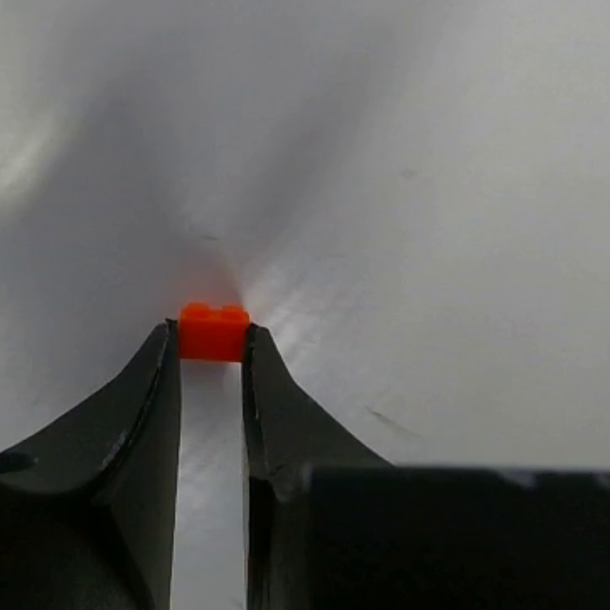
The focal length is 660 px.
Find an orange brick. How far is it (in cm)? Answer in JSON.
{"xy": [213, 332], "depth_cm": 14.7}
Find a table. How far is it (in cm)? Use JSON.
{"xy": [513, 107], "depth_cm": 15.8}
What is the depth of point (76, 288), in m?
0.150
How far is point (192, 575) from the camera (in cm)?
17.1
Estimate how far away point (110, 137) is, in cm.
14.4
